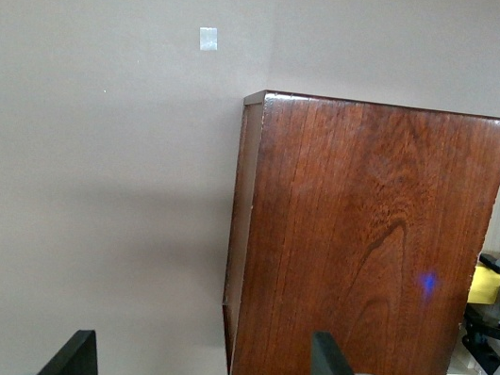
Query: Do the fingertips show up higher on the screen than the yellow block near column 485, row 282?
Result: No.
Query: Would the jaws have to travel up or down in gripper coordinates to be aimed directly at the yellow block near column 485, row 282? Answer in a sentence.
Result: Go down.
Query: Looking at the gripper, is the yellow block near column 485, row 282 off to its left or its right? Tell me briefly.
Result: Hmm, right.
